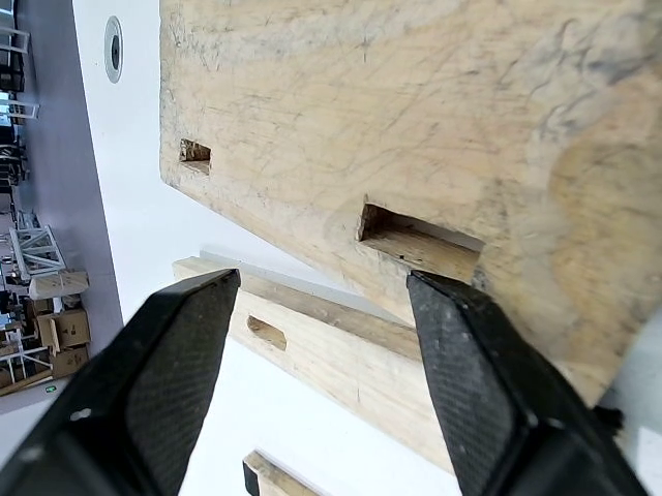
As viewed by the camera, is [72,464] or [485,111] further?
[485,111]

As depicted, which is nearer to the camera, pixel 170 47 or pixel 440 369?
pixel 440 369

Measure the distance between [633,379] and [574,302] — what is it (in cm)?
3.5

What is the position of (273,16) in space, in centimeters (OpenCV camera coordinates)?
(-2.1, -9.0, 11.4)

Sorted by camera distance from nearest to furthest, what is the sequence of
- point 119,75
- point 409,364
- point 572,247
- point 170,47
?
point 572,247 → point 409,364 → point 170,47 → point 119,75

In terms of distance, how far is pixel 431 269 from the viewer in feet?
0.29

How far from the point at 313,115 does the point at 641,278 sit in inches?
3.79

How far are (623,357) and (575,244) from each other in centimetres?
2.5

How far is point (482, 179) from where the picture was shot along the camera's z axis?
7.5 centimetres

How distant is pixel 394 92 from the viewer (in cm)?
8.6

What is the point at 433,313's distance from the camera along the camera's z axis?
0.08m

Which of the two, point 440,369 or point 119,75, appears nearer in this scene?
point 440,369

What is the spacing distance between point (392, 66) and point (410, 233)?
0.05 m

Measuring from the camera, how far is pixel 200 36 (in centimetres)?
14.3

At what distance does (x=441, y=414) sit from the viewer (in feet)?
0.24

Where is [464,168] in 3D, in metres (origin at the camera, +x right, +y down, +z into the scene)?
(0.033, -0.024, 0.078)

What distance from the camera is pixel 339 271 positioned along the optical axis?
11.4cm

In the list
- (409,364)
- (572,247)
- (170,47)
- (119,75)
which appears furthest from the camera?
(119,75)

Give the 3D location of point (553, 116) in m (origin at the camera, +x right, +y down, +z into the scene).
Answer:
(0.046, -0.031, 0.065)

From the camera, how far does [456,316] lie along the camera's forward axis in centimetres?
6.7

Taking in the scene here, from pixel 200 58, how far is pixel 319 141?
8.5 cm

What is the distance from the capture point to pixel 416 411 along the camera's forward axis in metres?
0.11

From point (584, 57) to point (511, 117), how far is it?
0.051ft
